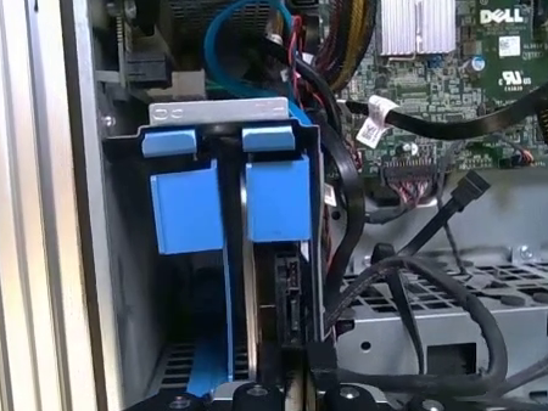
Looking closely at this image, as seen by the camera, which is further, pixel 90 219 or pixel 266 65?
pixel 266 65

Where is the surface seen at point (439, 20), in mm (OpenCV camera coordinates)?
(95, -108, 283)

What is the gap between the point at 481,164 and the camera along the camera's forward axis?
303 millimetres

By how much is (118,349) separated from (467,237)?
0.807 feet

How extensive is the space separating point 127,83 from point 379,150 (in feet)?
0.572

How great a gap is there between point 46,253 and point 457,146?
0.876 feet

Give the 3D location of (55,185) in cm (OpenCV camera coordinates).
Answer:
(-13.9, -1.3, 30.0)

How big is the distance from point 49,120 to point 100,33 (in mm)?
169

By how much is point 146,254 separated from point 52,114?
147 millimetres

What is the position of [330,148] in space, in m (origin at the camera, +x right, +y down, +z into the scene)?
(0.022, -0.023, 0.194)

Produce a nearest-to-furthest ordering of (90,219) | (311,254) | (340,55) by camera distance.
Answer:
(90,219) → (311,254) → (340,55)

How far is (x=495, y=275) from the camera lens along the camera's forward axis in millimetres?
288

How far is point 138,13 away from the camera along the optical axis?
170mm

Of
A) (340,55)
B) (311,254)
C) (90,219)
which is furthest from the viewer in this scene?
(340,55)

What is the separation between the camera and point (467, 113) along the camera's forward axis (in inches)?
11.75

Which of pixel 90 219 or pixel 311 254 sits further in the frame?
pixel 311 254

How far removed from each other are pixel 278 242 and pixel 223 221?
0.76 inches

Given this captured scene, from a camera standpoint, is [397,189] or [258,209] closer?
[258,209]

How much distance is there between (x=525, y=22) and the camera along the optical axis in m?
0.296

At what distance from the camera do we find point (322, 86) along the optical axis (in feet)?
0.692

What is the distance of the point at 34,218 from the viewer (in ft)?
0.984

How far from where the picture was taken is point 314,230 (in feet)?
0.531

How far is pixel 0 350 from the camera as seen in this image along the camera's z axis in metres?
0.304
